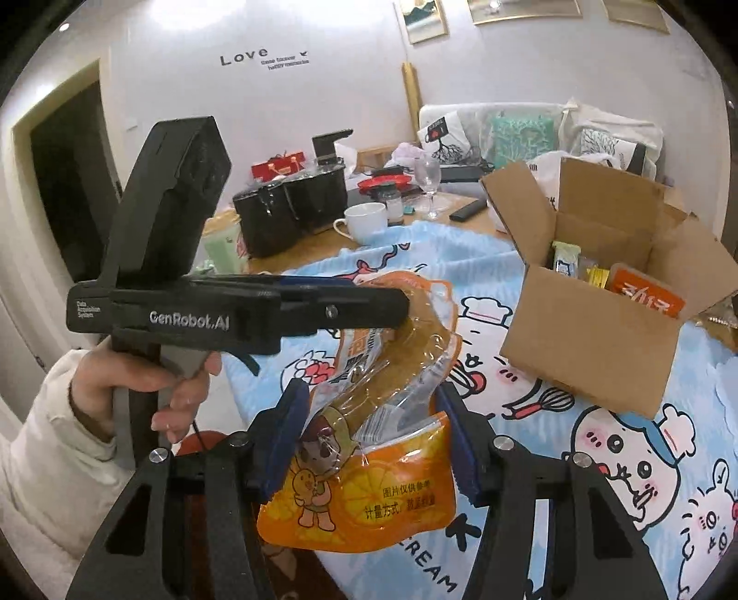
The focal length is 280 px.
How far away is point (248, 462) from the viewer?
7.0cm

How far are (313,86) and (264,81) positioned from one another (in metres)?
0.357

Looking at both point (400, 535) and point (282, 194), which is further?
point (282, 194)

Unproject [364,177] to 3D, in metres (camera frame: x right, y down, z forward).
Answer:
(-0.025, -0.844, 1.600)

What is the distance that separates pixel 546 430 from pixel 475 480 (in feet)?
0.593

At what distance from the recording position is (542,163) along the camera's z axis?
34.5 centimetres

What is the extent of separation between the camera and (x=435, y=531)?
0.151 m

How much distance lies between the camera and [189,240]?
13.0cm

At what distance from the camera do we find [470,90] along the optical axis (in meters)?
1.457

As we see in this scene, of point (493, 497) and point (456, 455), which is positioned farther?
point (456, 455)

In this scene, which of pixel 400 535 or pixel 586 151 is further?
pixel 586 151

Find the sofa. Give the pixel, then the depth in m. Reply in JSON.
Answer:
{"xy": [483, 114], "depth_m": 1.404}

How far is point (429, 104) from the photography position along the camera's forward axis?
1.815 meters

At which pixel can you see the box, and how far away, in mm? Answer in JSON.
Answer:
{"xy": [595, 333], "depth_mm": 143}

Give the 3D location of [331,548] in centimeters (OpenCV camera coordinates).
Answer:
(-1.5, 9.2, 8.4)

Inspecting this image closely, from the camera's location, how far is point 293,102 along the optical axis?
146.9 cm

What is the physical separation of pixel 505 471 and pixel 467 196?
1.392 meters

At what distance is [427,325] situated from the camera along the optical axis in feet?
0.452

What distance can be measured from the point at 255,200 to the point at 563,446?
0.606 metres
